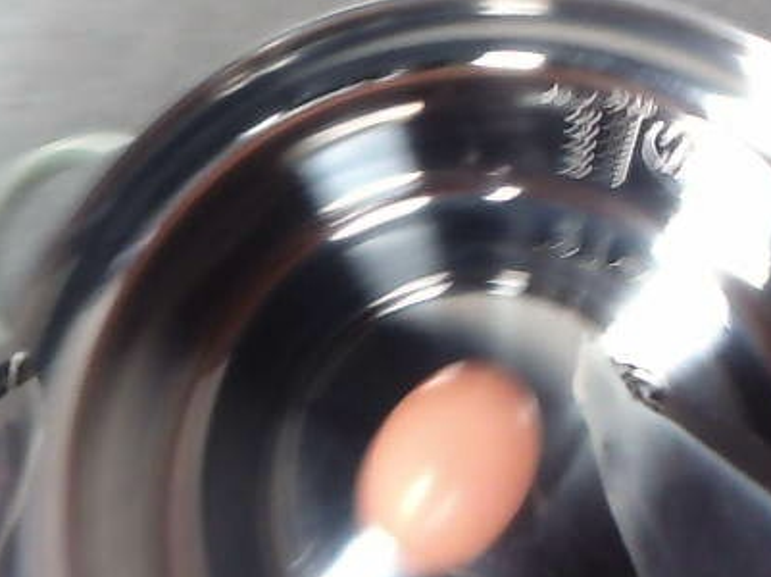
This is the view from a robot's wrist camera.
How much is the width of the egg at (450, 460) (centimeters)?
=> 5.5 centimetres
